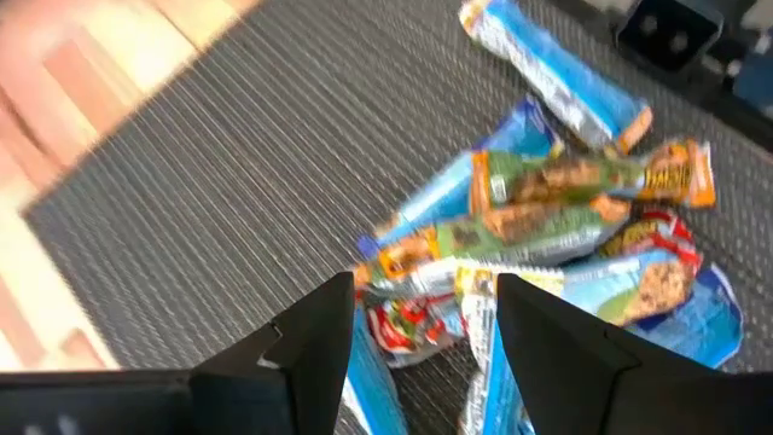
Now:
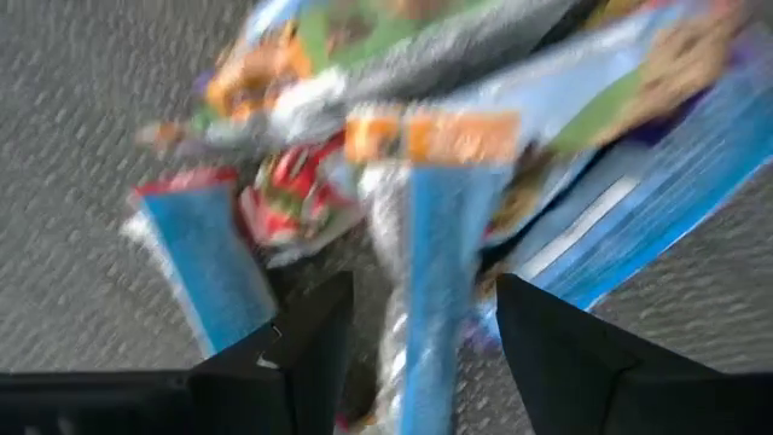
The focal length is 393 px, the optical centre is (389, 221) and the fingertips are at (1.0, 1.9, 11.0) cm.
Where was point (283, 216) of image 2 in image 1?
[401, 335]
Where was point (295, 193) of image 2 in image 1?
[411, 323]
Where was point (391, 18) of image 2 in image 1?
[492, 238]
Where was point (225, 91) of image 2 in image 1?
[391, 259]
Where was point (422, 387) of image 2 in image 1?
out of view
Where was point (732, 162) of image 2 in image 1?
[707, 350]
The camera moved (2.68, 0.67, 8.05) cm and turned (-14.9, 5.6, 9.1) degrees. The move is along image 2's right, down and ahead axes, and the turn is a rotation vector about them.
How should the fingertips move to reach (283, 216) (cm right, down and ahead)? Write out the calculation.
Match in image 1: (401, 335)
Lens distortion: small
Without the rotation = (401, 335) rotated by (14.9, -5.6, -9.1) degrees = (372, 230)
Disparity in x = 372 - 283 = 89 px
Pixels from centre = 372 - 389 = -17 px
Depth = (focal length * move right - pixels from centre * move ahead) / disparity = (393 * 2.68 - (-17) * 8.05) / 89 = (1053.24 - (-136.85)) / 89 = 1190.09 / 89 = 13.4 cm
Right of the camera = (x - centre x) * depth / focal length = (283 - 389) * 13.4 / 393 = -3.6 cm
Down from the camera = (y - centre y) * depth / focal length = (216 - 221) * 13.4 / 393 = -0.2 cm
Offset = (right, down, depth) - fingertips = (-3.6, -0.2, 13.4) - (1.0, 1.9, 11.0) = (-4.6, -2.1, 2.4) cm
Would the fingertips close on that exact spot? no
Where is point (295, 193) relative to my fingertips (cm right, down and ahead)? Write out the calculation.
Match in image 1: (411, 323)
Lens distortion: small
Without the rotation = (411, 323) rotated by (14.9, -5.6, -9.1) degrees = (380, 217)
Disparity in x = 380 - 295 = 85 px
Pixels from centre = 380 - 389 = -9 px
Depth = (focal length * move right - pixels from centre * move ahead) / disparity = (393 * 2.68 - (-9) * 8.05) / 85 = (1053.24 - (-72.45)) / 85 = 1125.69 / 85 = 13.2 cm
Right of the camera = (x - centre x) * depth / focal length = (295 - 389) * 13.2 / 393 = -3.2 cm
Down from the camera = (y - centre y) * depth / focal length = (193 - 221) * 13.2 / 393 = -0.9 cm
Offset = (right, down, depth) - fingertips = (-3.2, -0.9, 13.2) - (1.0, 1.9, 11.0) = (-4.2, -2.8, 2.2) cm
Would the fingertips close on that exact spot? no
